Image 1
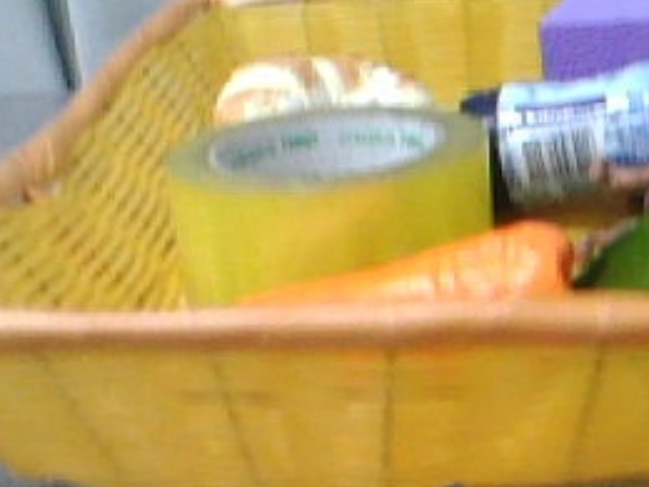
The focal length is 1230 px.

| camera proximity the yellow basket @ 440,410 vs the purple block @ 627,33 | The yellow basket |
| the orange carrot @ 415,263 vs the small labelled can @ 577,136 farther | The small labelled can |
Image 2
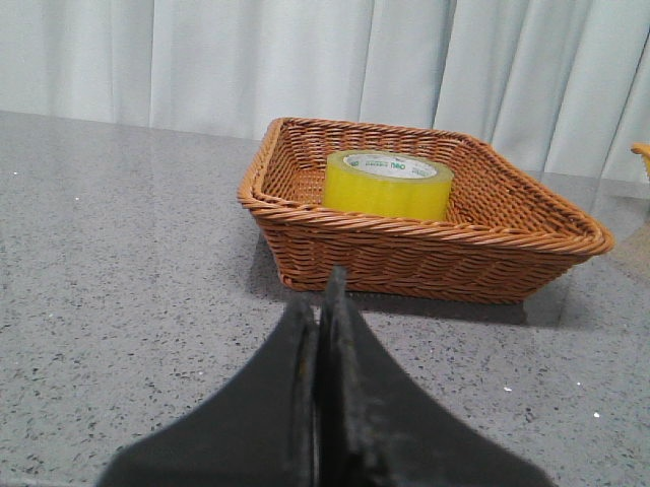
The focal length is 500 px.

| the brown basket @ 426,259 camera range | 311 millimetres |
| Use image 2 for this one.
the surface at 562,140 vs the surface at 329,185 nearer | The surface at 329,185 |
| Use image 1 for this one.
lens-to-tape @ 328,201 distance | 372 millimetres |
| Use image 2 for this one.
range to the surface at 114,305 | 300 millimetres |
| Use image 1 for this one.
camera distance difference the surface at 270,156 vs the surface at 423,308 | 198 millimetres |
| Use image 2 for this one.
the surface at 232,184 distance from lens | 551 millimetres |
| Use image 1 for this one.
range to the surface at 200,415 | 282 millimetres |
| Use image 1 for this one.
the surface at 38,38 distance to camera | 799 millimetres |
